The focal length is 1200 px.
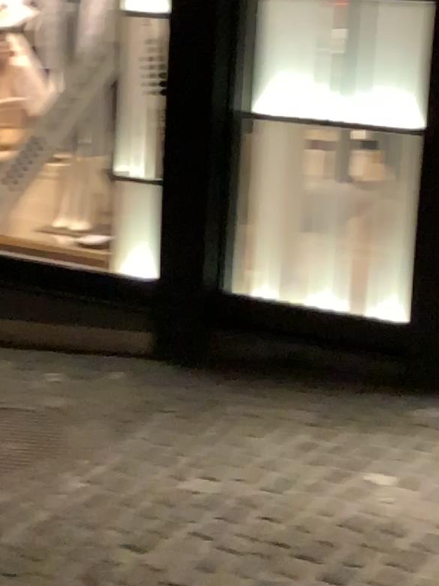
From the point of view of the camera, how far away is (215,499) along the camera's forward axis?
11.3 feet

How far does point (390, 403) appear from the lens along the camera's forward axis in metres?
4.11

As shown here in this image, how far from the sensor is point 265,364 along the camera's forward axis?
14.7ft

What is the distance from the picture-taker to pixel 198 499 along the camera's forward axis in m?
3.45
